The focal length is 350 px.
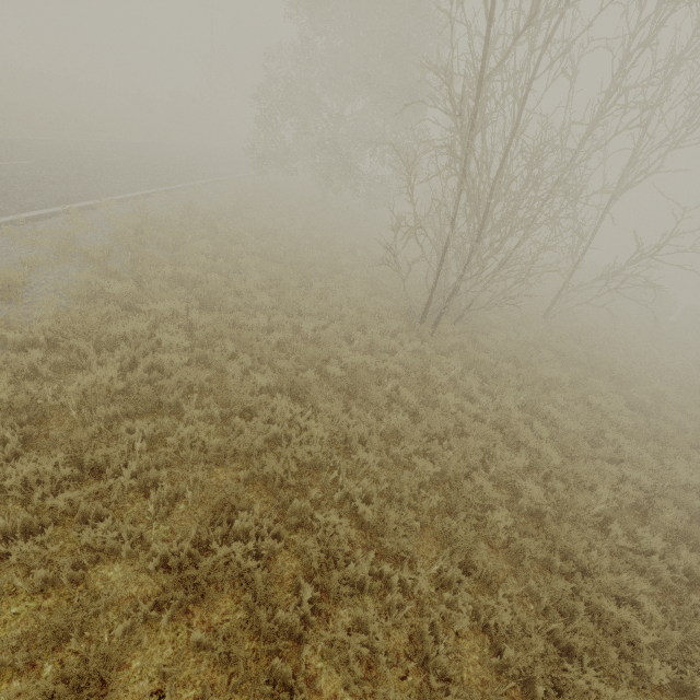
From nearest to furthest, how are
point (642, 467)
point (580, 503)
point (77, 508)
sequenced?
point (77, 508) → point (580, 503) → point (642, 467)

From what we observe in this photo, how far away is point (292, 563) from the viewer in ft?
14.6

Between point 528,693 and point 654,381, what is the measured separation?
43.8 ft

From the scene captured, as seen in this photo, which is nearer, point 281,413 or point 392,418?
point 281,413

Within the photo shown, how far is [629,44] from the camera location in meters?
8.91

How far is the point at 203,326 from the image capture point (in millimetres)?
7852

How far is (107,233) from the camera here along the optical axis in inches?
408

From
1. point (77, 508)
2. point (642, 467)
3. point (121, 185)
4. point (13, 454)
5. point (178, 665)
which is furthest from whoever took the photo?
point (121, 185)

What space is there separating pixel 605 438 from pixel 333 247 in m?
11.9

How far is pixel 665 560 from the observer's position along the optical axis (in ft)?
19.5

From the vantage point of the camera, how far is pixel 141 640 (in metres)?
3.30

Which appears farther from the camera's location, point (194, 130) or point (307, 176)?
point (194, 130)

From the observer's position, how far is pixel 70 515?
420cm

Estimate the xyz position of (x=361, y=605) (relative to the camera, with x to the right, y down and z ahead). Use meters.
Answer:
(0.14, 3.06, 4.19)

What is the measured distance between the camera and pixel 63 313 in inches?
280

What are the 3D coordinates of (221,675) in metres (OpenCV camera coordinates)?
(-1.24, 3.15, 3.39)

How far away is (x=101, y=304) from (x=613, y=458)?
11.7 m

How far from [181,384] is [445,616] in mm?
5183

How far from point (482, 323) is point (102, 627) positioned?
13.0 m
